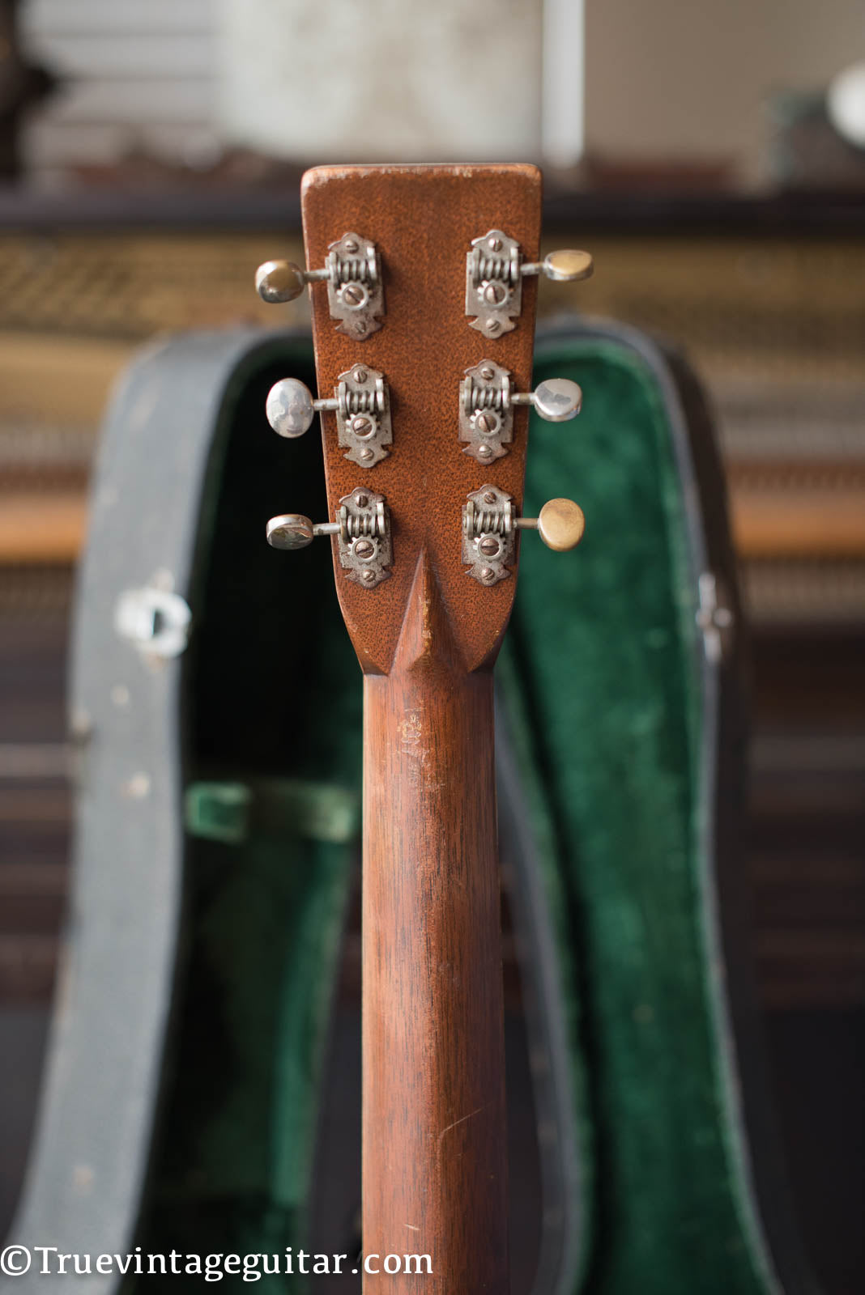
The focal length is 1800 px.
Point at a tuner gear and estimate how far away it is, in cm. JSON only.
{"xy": [508, 278], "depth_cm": 57.3}
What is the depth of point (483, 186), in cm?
56.7
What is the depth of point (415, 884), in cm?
61.1
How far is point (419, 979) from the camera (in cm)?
60.9
